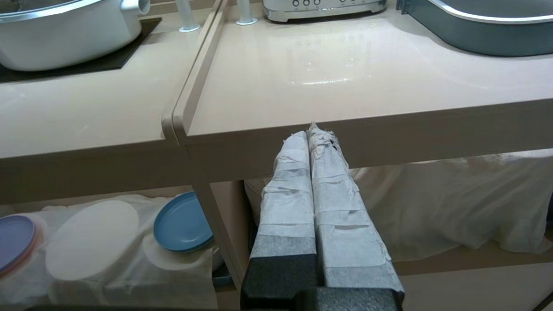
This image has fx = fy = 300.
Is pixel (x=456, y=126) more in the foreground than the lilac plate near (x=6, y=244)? yes
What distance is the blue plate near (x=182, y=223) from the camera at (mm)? about 811 mm
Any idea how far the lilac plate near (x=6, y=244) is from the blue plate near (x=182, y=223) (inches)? about 19.3 in
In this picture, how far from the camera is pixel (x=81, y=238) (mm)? about 816 mm
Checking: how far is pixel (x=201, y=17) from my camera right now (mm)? about 838 mm
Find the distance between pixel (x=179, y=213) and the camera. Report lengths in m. about 0.831 m
